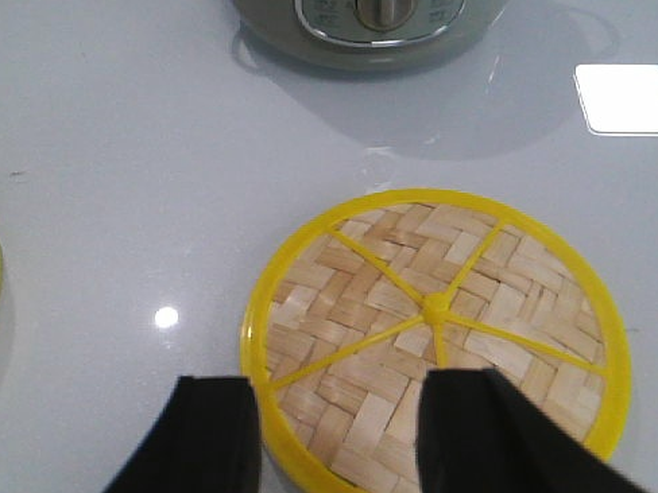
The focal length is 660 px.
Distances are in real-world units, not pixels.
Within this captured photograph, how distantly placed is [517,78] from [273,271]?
278 mm

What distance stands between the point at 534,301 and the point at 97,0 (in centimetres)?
47.7

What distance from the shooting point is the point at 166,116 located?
0.52 m

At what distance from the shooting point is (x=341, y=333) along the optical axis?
373 mm

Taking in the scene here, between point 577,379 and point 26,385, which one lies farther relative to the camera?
point 26,385

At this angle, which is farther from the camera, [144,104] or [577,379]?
[144,104]

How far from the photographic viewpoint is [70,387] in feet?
1.27

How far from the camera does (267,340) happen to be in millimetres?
383

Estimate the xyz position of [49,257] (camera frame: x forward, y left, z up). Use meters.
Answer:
(0.443, 0.186, -0.008)

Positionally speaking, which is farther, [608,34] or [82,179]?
[608,34]

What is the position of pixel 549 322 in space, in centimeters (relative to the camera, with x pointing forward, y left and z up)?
(37.9, -12.5, -4.3)

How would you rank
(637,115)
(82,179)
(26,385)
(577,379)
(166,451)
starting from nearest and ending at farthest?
(166,451) < (577,379) < (26,385) < (82,179) < (637,115)

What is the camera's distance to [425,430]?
0.351 ft

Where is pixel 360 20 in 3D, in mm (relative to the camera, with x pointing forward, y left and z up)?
(471, -22, 160)

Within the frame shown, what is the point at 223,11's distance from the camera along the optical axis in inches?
23.75

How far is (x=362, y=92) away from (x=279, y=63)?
0.08 meters

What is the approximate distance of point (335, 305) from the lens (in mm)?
384

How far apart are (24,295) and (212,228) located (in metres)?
0.12

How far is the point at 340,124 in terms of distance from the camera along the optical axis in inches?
20.35

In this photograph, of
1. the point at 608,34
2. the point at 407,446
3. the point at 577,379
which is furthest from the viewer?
the point at 608,34

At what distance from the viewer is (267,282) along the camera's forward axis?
0.41 m

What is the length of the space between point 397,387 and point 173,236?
193mm

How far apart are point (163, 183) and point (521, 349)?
0.27 meters
